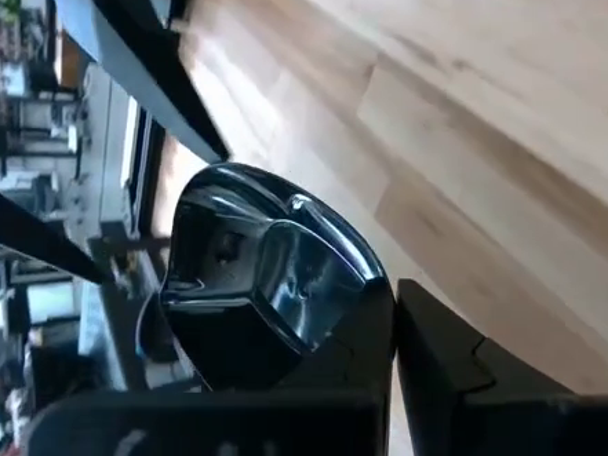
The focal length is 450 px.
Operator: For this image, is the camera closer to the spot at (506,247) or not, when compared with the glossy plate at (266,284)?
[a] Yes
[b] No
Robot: b
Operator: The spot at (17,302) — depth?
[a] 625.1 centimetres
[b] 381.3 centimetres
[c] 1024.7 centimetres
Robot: b
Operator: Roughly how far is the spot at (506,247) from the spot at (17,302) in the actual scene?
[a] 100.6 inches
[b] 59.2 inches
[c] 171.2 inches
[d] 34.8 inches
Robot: c
